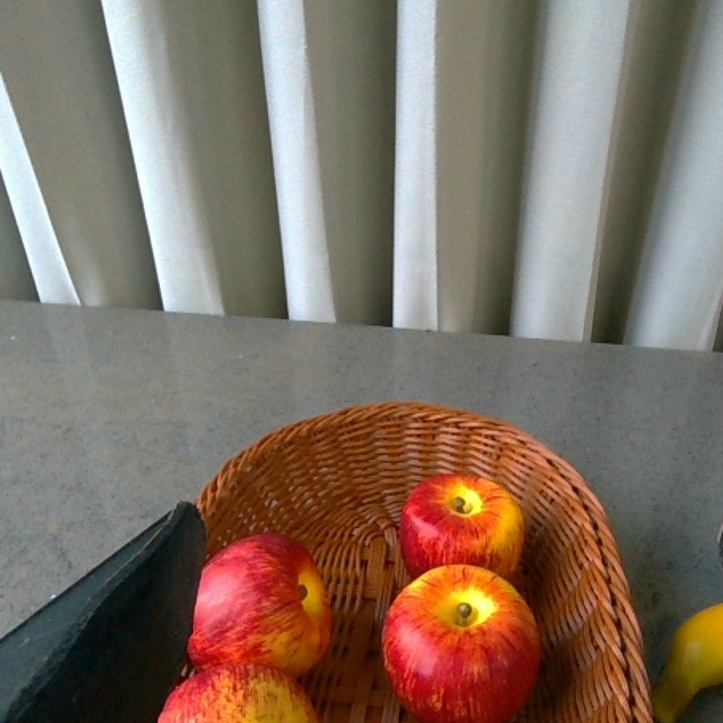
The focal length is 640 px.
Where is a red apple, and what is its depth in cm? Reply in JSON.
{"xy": [460, 517], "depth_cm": 33.3}
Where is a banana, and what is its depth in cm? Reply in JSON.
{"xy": [709, 655], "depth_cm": 33.0}
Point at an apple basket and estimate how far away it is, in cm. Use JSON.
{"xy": [329, 479], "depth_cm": 43.6}
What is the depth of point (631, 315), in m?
0.69
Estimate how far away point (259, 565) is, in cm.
28.9
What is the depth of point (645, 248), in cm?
64.9
